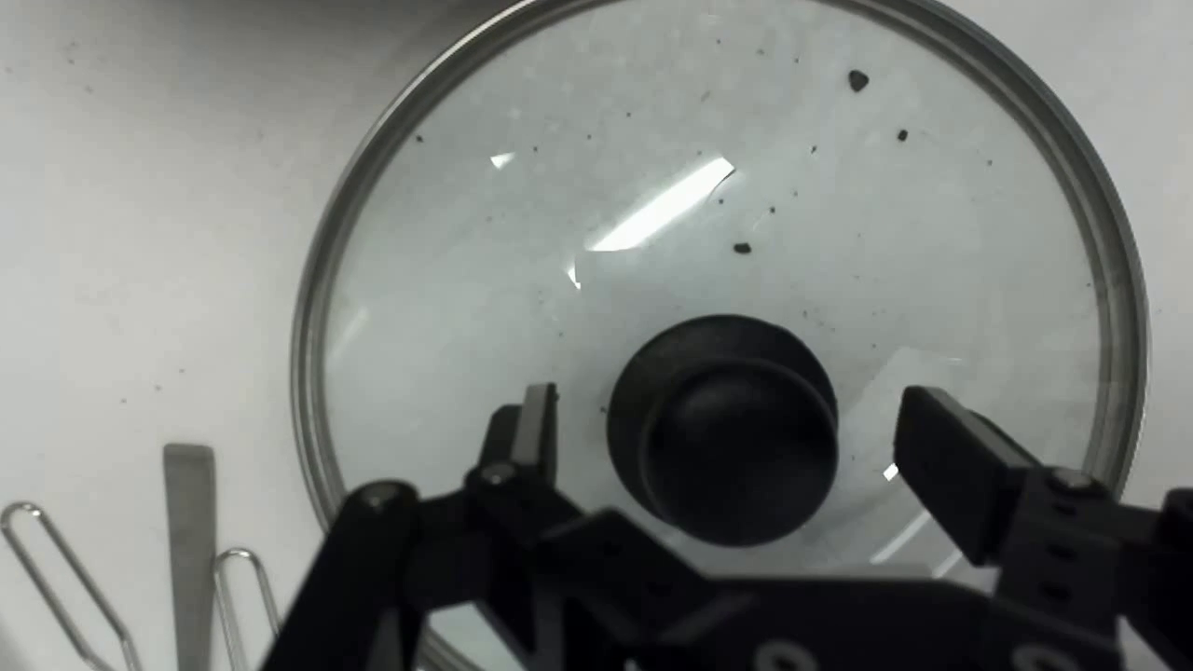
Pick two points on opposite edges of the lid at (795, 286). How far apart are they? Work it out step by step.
True size ≈ 24.9 cm
Edge pixels: (304, 284), (1142, 289)
Apparent size = √((1142 − 304)² + (289 − 284)²) = 838 px
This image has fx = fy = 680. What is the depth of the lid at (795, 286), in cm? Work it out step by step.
Distance from the camera = focal length × true size / apparent size = 680 × 24.9 / 838 = 20.2 cm
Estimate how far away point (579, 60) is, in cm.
19.8
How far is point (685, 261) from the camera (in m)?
0.21
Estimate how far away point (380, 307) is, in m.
0.21
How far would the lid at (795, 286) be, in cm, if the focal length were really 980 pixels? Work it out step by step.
Distance from the camera = focal length × true size / apparent size = 980 × 24.9 / 838 = 29.1 cm
